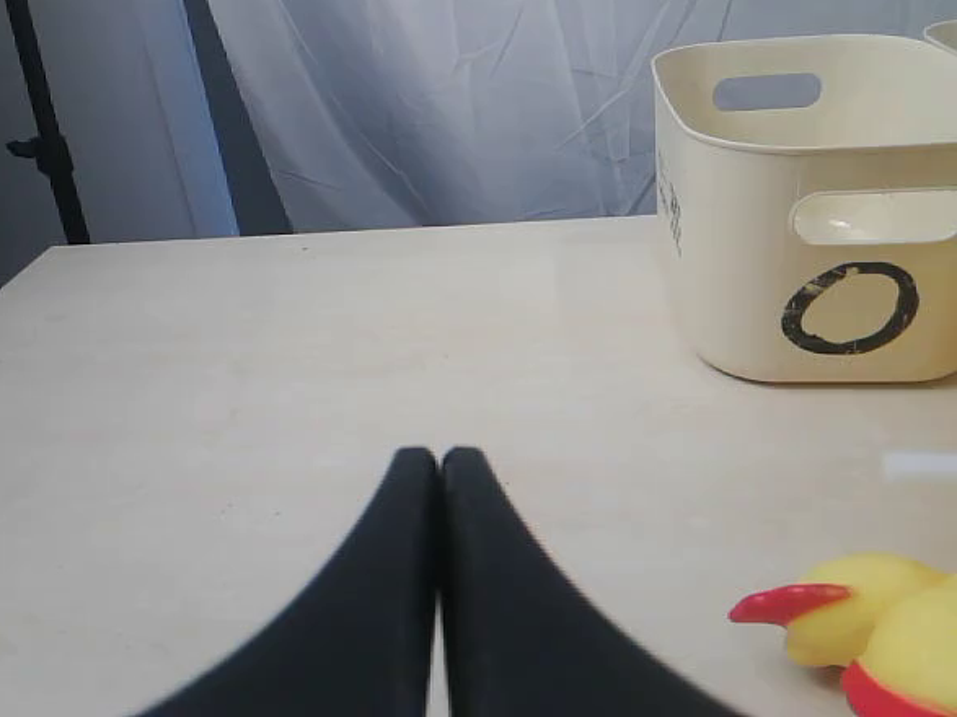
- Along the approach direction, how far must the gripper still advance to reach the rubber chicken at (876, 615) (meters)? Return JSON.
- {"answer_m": 0.109}
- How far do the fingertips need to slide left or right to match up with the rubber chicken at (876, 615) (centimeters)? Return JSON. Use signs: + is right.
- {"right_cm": 14.2}
